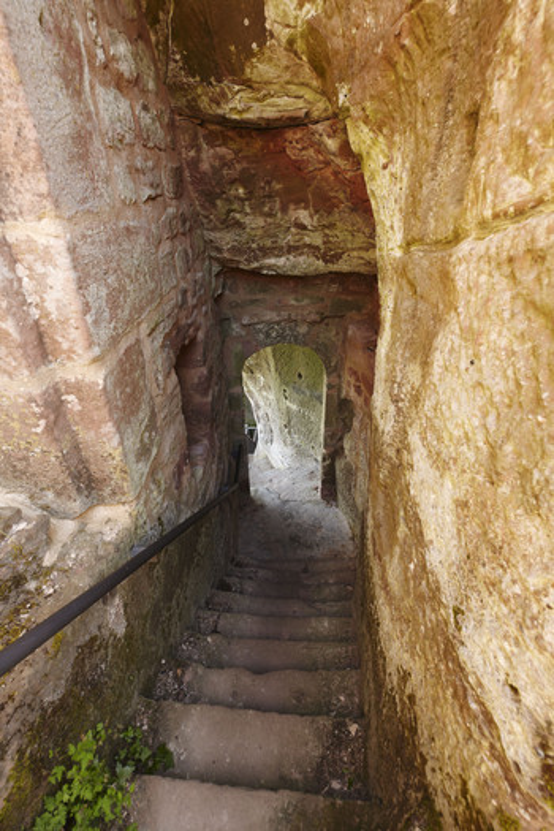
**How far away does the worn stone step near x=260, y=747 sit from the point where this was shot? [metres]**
1.76 metres

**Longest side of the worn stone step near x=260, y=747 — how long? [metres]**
0.76 metres

